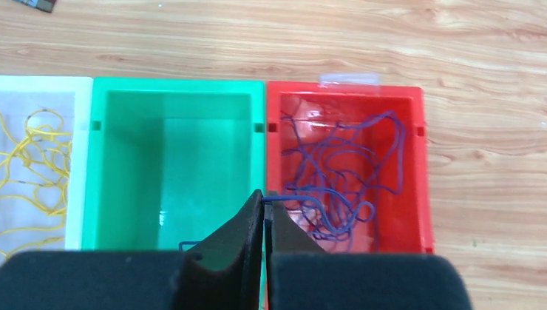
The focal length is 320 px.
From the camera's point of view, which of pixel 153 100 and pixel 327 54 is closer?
pixel 153 100

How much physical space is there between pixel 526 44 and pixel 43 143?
19.43 inches

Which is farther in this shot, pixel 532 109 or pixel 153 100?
pixel 532 109

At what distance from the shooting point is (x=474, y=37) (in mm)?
334

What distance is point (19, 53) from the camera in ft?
0.986

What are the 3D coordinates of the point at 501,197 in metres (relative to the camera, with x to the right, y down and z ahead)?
(0.231, 0.043, 0.314)

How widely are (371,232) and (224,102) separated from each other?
7.06 inches

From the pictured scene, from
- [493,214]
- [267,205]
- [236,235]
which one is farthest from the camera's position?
[493,214]

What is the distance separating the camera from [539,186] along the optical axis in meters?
0.318

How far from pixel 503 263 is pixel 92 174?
37.3cm

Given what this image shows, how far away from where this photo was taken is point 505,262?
306 millimetres

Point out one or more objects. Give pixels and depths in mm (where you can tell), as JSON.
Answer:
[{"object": "purple cables", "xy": [342, 170]}, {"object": "red bin", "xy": [342, 90], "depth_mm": 234}]

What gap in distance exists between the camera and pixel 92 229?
0.688 ft

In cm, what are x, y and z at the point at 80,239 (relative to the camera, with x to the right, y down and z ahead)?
(-12.7, 5.5, 20.9)

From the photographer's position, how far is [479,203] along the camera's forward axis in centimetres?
31.1

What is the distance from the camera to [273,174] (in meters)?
0.223

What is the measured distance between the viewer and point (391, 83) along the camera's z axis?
321mm

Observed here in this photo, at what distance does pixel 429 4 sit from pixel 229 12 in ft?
0.697
